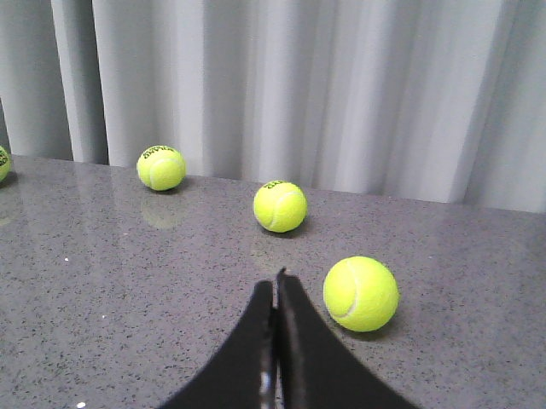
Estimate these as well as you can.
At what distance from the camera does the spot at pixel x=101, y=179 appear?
~64.7 cm.
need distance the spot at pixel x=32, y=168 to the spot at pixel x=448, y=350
~63.3 cm.
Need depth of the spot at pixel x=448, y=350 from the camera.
~36.9 cm.
